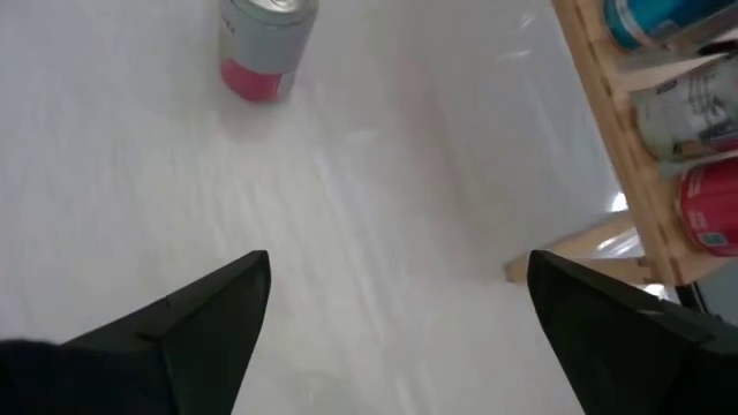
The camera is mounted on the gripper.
Prompt: Gripper-to-blue can located at x=644, y=22 alignment offset, please. I need it in cm.
Response: 17.2 cm to the right, then 8.4 cm up

Prompt: How far to the left or right of where the gripper is pointing is the red can located at x=708, y=194 in cm?
Response: 20.7 cm to the right

Prompt: Tell me the along-axis distance from the gripper's tips to the blue can located at x=644, y=22. I need it in cm.
Response: 17.8 cm

Prompt: how much further forward from fingertips to the red can located at x=708, y=194
I need it in cm.
Response: 13.0 cm

